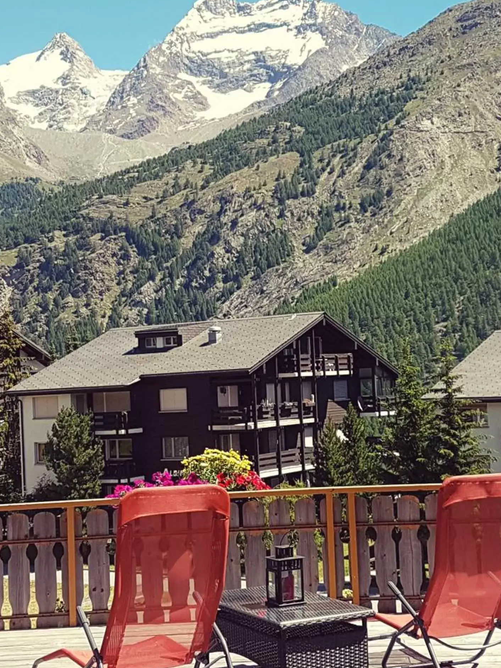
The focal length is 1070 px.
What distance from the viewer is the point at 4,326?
54030 millimetres

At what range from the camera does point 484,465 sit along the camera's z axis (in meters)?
43.5

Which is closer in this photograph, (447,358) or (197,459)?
(197,459)

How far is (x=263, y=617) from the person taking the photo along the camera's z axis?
19.3 ft

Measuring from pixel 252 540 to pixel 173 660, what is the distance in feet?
8.89

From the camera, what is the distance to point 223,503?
5.51 metres

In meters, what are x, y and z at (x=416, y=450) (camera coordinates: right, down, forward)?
(6.81, 4.77, 43.50)

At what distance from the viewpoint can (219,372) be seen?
153 ft

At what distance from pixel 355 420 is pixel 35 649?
137ft

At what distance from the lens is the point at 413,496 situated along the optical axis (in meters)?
8.09

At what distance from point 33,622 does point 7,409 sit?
1790 inches

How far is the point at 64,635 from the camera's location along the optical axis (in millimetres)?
8044

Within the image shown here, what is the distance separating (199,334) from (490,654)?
148 feet

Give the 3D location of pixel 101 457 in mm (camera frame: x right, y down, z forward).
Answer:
(-6576, 5482, 47530)

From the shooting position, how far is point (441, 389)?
45227 mm

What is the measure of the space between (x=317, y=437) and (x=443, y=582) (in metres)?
45.7

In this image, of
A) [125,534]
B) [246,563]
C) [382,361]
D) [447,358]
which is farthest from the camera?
[382,361]

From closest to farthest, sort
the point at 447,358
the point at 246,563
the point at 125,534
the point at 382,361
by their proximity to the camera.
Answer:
the point at 125,534, the point at 246,563, the point at 447,358, the point at 382,361

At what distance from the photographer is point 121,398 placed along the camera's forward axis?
50.1 m

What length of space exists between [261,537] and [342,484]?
40556mm

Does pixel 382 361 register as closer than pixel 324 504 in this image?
No

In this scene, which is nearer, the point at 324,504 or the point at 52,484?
the point at 324,504

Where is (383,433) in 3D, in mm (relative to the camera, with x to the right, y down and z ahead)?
(6086, 4556, 48552)
